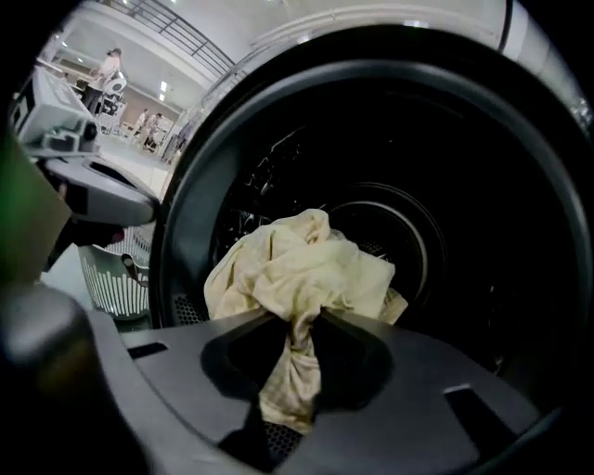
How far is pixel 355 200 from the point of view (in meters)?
0.451

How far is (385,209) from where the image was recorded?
42.3cm

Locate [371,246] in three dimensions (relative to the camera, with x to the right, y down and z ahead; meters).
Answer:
(0.250, 0.034, 0.454)

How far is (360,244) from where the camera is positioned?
0.467 meters

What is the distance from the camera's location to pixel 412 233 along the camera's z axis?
39.7cm

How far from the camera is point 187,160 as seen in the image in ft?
0.470

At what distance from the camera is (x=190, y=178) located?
5.44 inches

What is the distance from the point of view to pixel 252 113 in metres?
0.126

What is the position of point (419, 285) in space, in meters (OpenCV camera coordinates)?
(0.396, 0.160, 0.363)

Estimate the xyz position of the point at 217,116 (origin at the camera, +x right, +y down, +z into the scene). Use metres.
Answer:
(-0.100, -0.148, 0.125)

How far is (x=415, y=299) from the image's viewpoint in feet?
1.183

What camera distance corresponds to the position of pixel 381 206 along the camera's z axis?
42.4 centimetres
